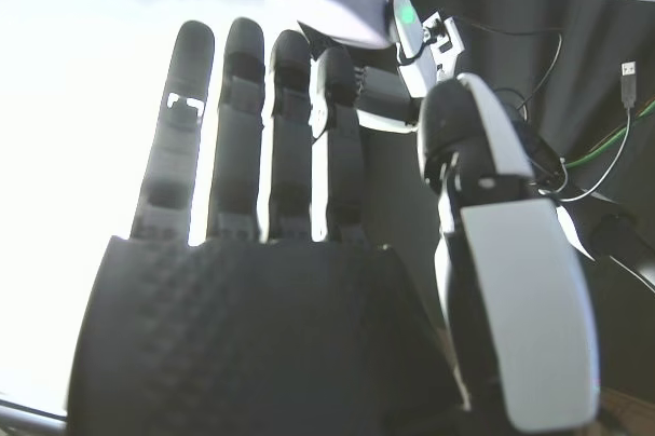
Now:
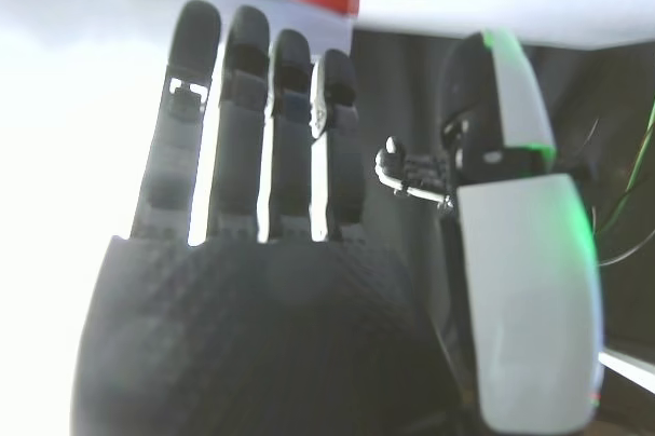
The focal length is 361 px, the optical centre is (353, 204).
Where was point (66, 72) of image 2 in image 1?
[155, 28]
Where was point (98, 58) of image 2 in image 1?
[181, 16]
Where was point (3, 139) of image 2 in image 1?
[107, 86]
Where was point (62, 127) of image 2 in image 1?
[152, 77]
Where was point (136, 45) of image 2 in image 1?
[212, 4]
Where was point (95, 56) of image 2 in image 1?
[178, 14]
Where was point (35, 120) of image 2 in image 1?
[131, 70]
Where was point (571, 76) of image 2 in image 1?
[646, 31]
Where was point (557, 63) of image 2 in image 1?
[631, 17]
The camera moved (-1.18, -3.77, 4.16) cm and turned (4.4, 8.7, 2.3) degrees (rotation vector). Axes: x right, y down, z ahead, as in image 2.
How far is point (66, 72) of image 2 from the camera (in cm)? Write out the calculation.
Same point in image 1: (155, 28)
Lens distortion: too large to triangulate
Depth by eye ≈ 43.1 cm
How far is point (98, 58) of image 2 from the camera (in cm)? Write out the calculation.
Same point in image 1: (181, 16)
Lens distortion: small
Corrected for the turn = (181, 16) rotated by (-4.4, -8.7, -2.3) degrees = (109, 43)
Disparity in y = 43 − 58 = -15 px
Pixels from centre = 43 − 204 = -161 px
Depth = (focal length × move down − pixels from centre × move ahead) ÷ disparity = (361 × (-3.77) − (-161) × 4.16) ÷ (-15) = (-1360.97 − (-669.76)) ÷ (-15) = -691.21 ÷ (-15) = 46.1 cm
